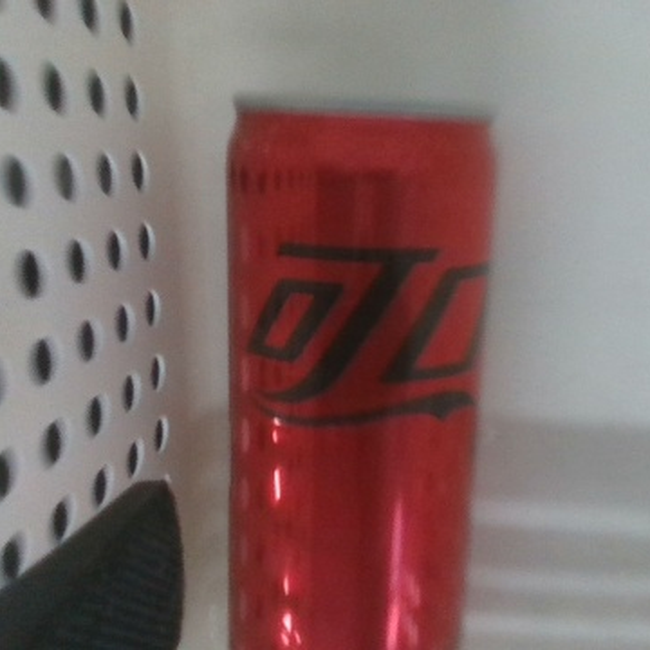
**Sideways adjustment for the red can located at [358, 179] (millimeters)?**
Left by 12 mm

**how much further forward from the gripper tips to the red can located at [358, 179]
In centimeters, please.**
5.4 cm

